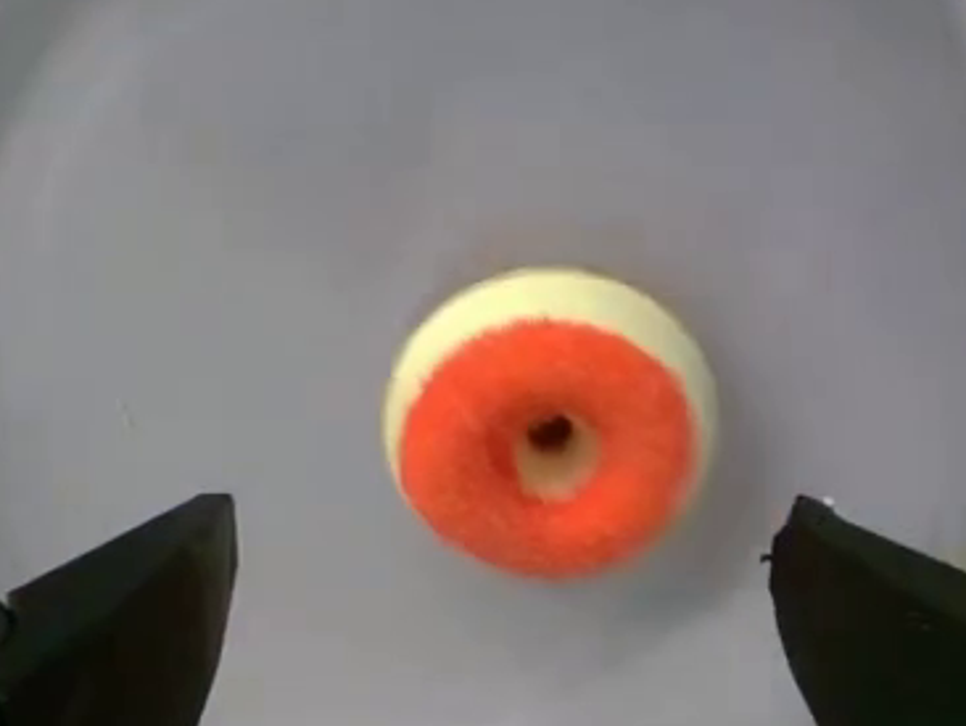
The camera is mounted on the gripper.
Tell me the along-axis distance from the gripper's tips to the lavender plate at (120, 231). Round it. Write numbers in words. five centimetres
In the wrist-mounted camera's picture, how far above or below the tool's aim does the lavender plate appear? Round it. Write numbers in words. three centimetres up
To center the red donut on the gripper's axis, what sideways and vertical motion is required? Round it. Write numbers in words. one centimetre to the right and one centimetre up
